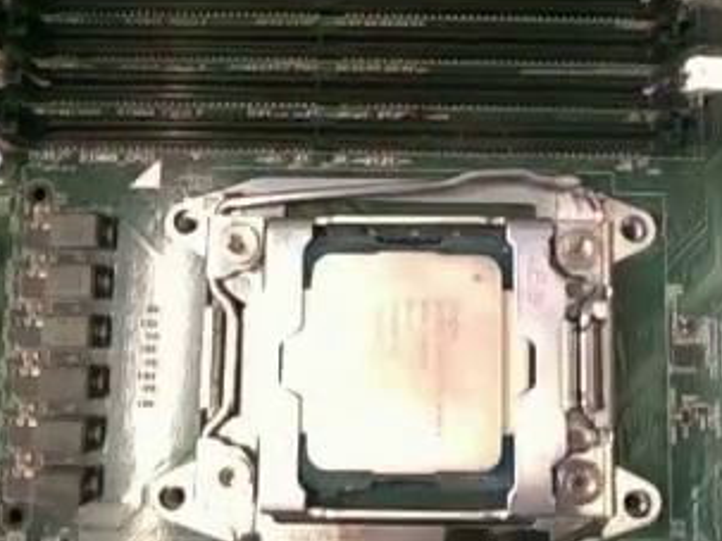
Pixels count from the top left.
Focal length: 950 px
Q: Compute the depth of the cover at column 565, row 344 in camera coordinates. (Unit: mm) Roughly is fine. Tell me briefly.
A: The camera is 188 mm from the cover at column 565, row 344.
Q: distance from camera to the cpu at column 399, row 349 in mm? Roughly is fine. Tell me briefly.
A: The depth is 189 mm.
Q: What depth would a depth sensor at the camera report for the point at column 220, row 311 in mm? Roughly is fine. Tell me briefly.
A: 197 mm, roughly.
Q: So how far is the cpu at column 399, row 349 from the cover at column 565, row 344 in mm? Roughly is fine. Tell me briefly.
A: They're about 33 mm apart.
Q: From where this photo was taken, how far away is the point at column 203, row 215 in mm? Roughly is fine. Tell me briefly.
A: Roughly 201 mm.
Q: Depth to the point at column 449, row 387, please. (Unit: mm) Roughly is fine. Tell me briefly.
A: Somewhere near 187 mm.
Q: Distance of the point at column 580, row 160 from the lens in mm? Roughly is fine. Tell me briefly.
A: Somewhere near 198 mm.
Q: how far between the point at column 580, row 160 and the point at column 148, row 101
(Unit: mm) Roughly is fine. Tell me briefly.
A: Around 93 mm.
